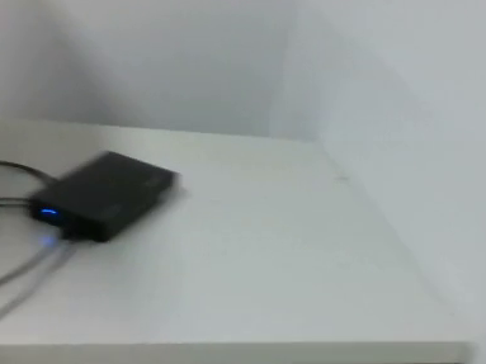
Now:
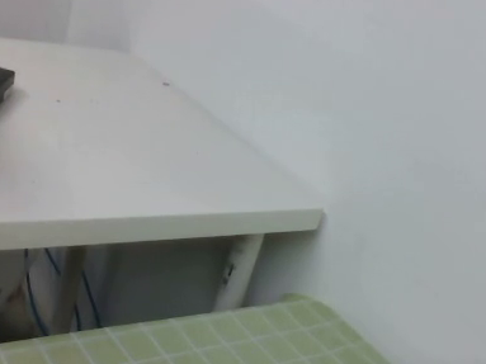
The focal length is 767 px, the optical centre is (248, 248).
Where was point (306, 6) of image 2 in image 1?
[468, 118]
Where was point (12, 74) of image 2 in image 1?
[173, 176]
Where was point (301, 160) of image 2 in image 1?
[453, 283]
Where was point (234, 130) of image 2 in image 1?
[393, 237]
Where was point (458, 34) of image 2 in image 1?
out of view
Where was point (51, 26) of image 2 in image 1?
[249, 113]
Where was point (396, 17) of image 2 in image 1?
out of view
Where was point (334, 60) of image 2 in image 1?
out of view
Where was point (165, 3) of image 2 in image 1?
[344, 99]
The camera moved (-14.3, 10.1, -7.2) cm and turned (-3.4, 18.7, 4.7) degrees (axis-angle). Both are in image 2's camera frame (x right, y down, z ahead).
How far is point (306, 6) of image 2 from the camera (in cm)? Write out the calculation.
Match in image 1: (468, 118)
Lens distortion: small
Without the rotation = (468, 118) rotated by (3.4, -18.7, -4.7) degrees = (200, 69)
Disparity in x = 200 − 306 = -106 px
Pixels from centre = 200 − 248 = -48 px
Depth = (focal length × move right − pixels from centre × move ahead) / disparity = (767 × (-14.3) − (-48) × (-7.2)) / (-106) = (-10968.1 − 345.6) / (-106) = -11313.7 / (-106) = 106.7 cm
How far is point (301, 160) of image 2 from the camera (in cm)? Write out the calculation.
Match in image 1: (453, 283)
Lens distortion: small
Without the rotation = (453, 283) rotated by (3.4, -18.7, -4.7) degrees = (198, 230)
Disparity in x = 198 − 301 = -103 px
Pixels from centre = 198 − 248 = -50 px
Depth = (focal length × move right − pixels from centre × move ahead) / disparity = (767 × (-14.3) − (-50) × (-7.2)) / (-103) = (-10968.1 − 360) / (-103) = -11328.1 / (-103) = 110.0 cm
